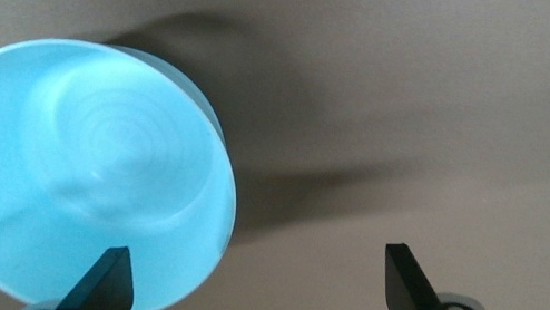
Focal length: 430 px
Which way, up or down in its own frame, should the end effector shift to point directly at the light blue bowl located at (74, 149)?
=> Up
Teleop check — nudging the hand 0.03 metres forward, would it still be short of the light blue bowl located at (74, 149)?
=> Yep
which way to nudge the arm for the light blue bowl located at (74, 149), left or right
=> left
